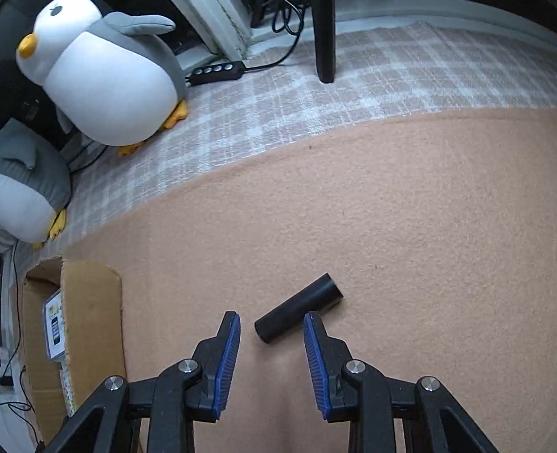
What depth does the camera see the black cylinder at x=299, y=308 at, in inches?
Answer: 5.3 in
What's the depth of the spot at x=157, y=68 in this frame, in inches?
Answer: 7.1 in
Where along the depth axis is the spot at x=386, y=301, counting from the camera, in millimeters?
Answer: 133 mm
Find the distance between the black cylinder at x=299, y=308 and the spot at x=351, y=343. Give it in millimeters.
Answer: 40 mm
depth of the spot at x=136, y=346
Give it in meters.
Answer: 0.176 m
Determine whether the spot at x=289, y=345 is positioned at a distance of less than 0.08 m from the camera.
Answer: no
